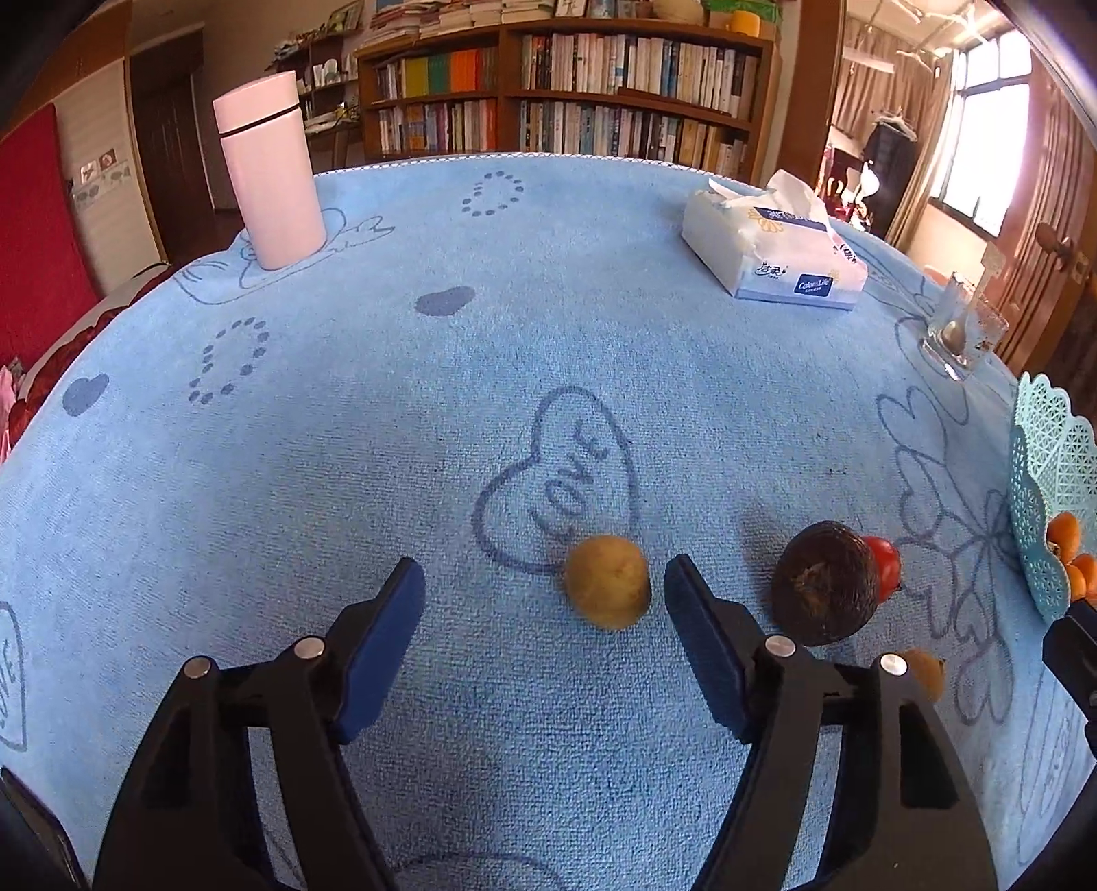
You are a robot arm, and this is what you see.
If the photo is flipped horizontally, on which side of the pink tumbler would the small yellow-brown fruit seen at (607, 581) appear: right or left? Answer: left
Suppose someone at the camera is told the tissue pack is rightward of the pink tumbler. Were they told the truth? Answer: yes
Suppose someone pokes the tissue pack so it slides right in the picture; does it go toward the centre or away from the centre of the frame? Answer: away from the centre
Is the dark avocado lost if only the left half of the frame is kept? Answer: yes
A guess about which side of the small yellow-brown fruit seen at (607, 581) the dark avocado is on turned out correct. Which side was guessed, right or left? Answer: right
To drag a selection box from the center of the small yellow-brown fruit seen at (607, 581) to the center of the pink tumbler in top-origin pixel coordinates, would the y displacement be negative or positive? Answer: negative
